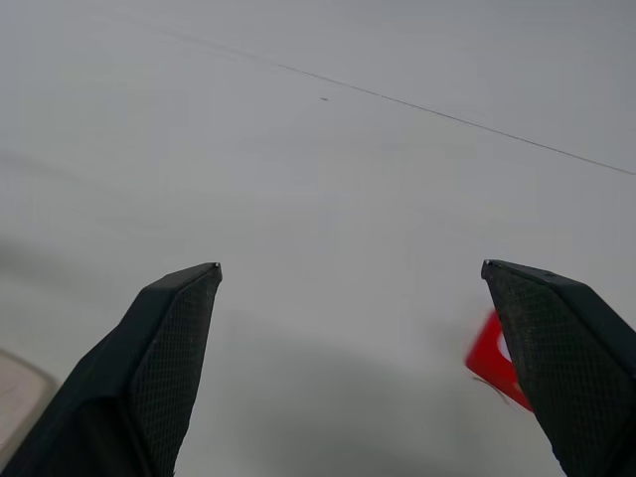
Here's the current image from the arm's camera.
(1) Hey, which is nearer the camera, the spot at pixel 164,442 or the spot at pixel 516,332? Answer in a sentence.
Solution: That would be the spot at pixel 164,442.
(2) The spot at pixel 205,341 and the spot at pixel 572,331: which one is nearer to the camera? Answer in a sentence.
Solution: The spot at pixel 572,331 is the nearer one.
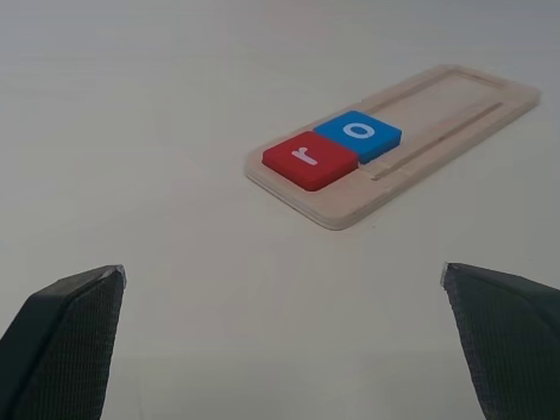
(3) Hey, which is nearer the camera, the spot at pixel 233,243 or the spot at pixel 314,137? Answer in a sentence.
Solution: That would be the spot at pixel 233,243.
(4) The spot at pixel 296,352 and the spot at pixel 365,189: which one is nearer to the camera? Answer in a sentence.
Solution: The spot at pixel 296,352 is the nearer one.
